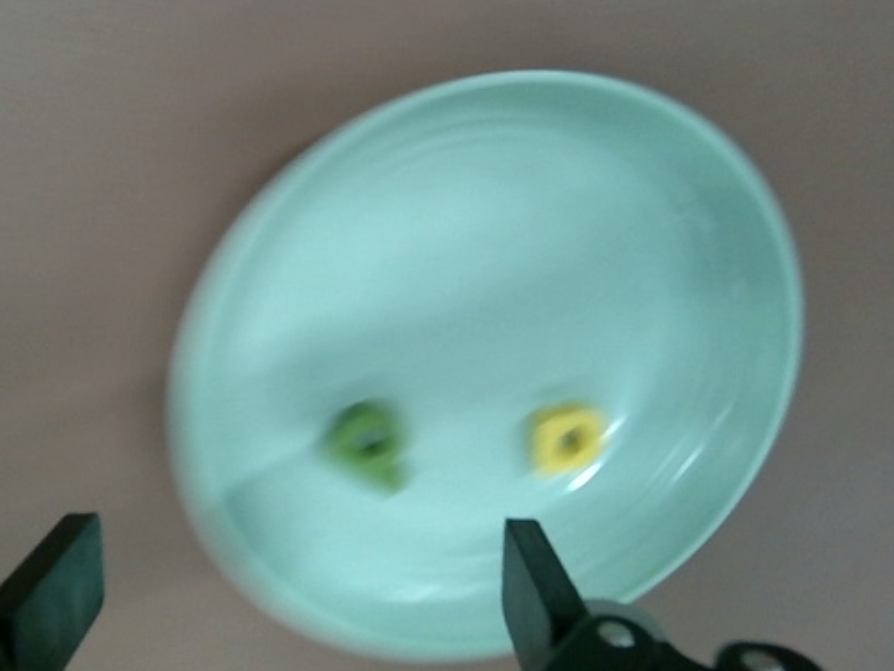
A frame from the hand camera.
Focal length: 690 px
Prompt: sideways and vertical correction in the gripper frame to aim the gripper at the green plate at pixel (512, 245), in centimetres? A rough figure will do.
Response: 6 centimetres to the right; 7 centimetres up.

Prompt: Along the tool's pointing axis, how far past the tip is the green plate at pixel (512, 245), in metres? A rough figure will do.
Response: Approx. 0.06 metres.

